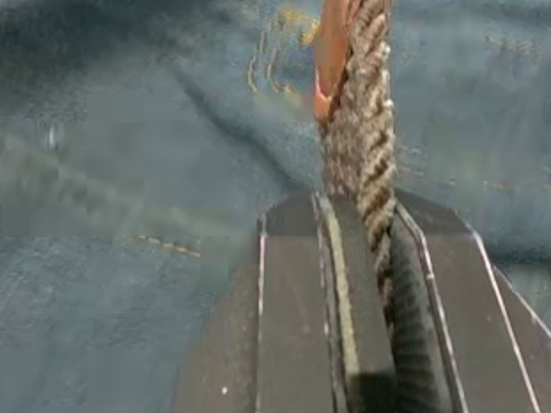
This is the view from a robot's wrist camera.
**Can you tell how far point (32, 93) is from the camera? A rough figure will do.**
I'd say 8 inches.

**What's the camera's distance to point (454, 264)? A rough figure will do.**
3 inches from the camera.

**In this photo, does the braided belt near (360, 119) lie less than 2 inches from the point the shot was taken from?**
No

**Measured from the camera, is point (447, 112) farther than point (355, 397)?**
Yes

**How far away from the viewer does point (116, 312) sit? A rough figure will do.**
Close to 6 inches.

**What is the Euclidean distance between the braided belt near (360, 119) and point (32, 93)? A rough figure will do.**
I get 5 inches.

